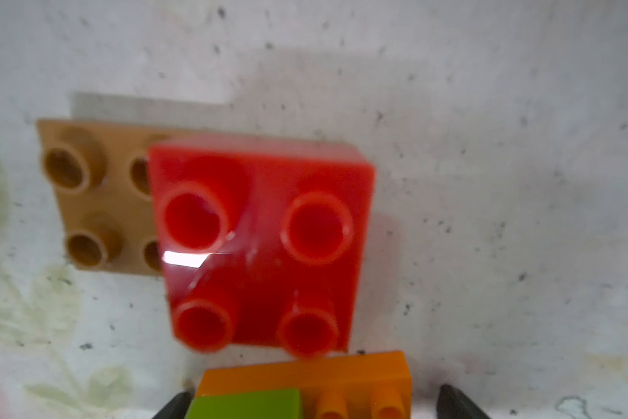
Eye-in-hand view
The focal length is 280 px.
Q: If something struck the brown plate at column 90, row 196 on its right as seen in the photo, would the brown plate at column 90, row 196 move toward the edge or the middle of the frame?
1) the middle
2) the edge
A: 2
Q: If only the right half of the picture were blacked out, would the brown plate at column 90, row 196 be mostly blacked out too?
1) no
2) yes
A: 1
